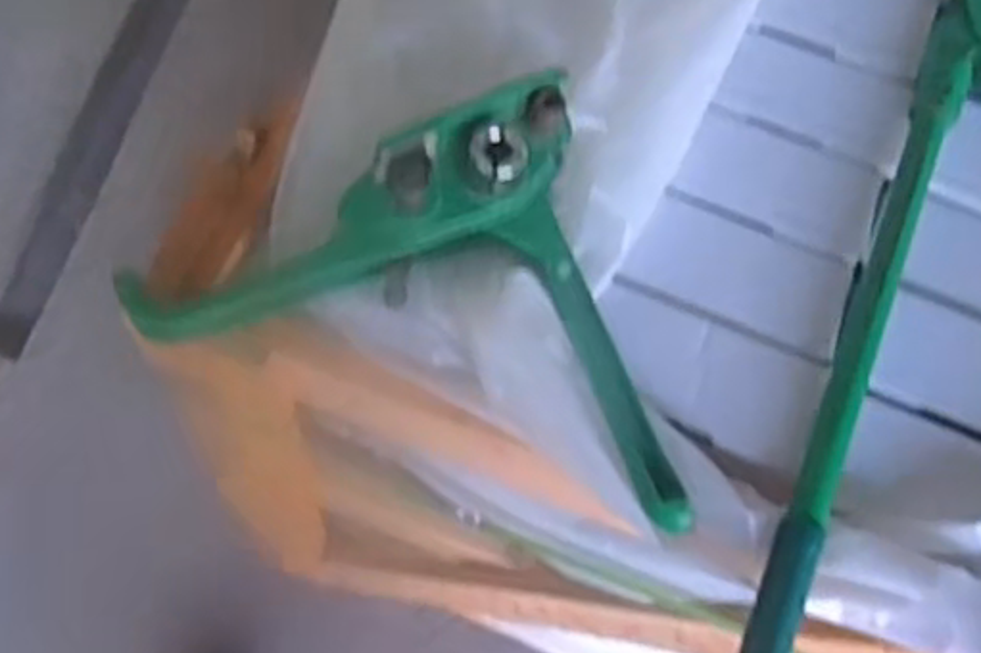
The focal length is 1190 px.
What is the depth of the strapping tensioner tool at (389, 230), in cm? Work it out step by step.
Edge pixels: (118, 292), (567, 154)
True size parallel to the image plane ≈ 24.5 cm
Apparent size = √((567 - 118)² + (292 - 154)²) = 470 px
Depth = focal length × true size / apparent size = 1190 × 24.5 / 470 = 62.0 cm
